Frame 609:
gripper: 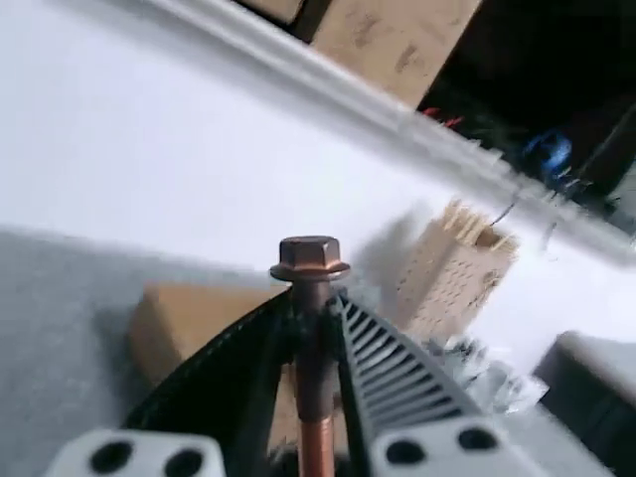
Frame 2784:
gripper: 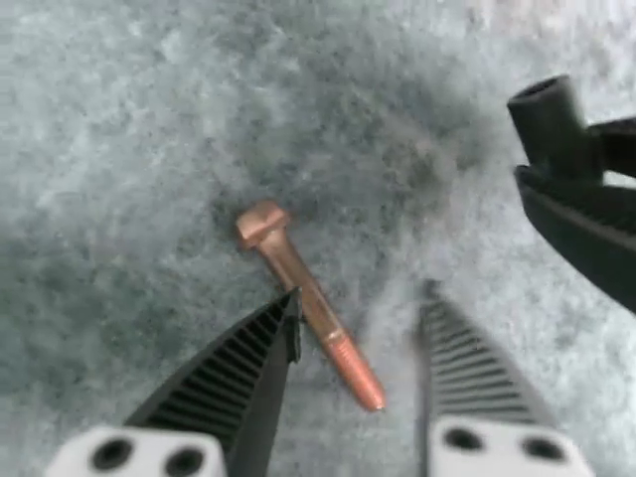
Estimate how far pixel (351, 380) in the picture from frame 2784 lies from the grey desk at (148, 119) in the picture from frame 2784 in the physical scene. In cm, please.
I get 10.1 centimeters.

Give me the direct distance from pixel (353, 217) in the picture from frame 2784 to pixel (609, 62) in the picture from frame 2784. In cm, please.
Just about 13.6 centimeters.

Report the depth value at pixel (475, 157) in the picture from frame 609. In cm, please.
The camera is 67.7 centimeters from pixel (475, 157) in the picture from frame 609.

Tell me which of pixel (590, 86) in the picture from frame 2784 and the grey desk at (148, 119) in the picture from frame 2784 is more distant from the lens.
That would be pixel (590, 86) in the picture from frame 2784.

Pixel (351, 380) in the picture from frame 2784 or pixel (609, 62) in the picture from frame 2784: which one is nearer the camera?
Pixel (351, 380) in the picture from frame 2784 is in front.

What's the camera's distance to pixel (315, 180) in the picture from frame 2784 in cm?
Around 14.8 centimeters.

